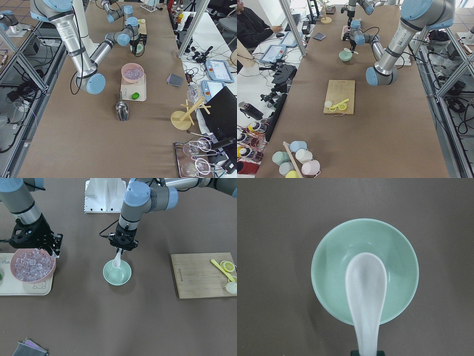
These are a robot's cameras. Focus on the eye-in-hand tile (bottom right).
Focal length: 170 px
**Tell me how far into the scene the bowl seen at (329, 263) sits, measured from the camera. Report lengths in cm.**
Roughly 24.1 cm from the viewpoint.

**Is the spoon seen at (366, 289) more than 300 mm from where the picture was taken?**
No.

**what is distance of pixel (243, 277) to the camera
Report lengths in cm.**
Roughly 24.7 cm from the viewpoint.

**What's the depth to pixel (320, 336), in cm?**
Somewhere near 24.9 cm.

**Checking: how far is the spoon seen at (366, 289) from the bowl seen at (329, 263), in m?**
Just about 0.075 m.

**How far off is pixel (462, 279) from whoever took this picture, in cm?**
Approximately 28.1 cm.

